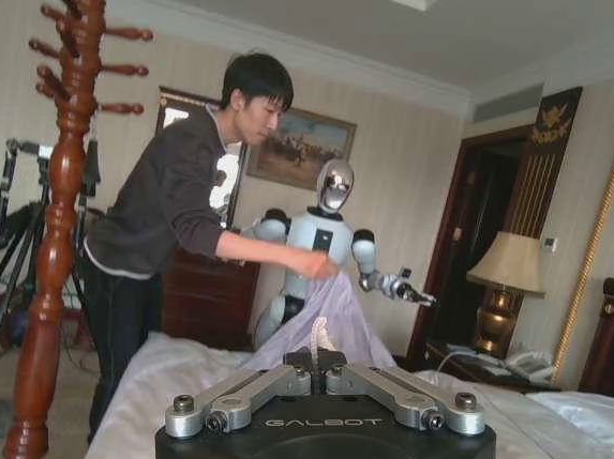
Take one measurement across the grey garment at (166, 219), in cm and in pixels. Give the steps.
Actual span ≈ 52.6 cm
Edges: (130, 272), (221, 141)
Apparent span = √((221 − 130)² + (272 − 141)²) = 160 px
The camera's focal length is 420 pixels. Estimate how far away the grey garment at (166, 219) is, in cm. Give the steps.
Depth = focal length × actual span / apparent span = 420 × 52.6 / 160 = 138.1 cm
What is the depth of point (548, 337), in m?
2.418
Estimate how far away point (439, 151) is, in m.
3.677
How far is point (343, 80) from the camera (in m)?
3.448
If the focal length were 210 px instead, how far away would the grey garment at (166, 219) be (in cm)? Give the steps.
Depth = focal length × actual span / apparent span = 210 × 52.6 / 160 = 69.0 cm
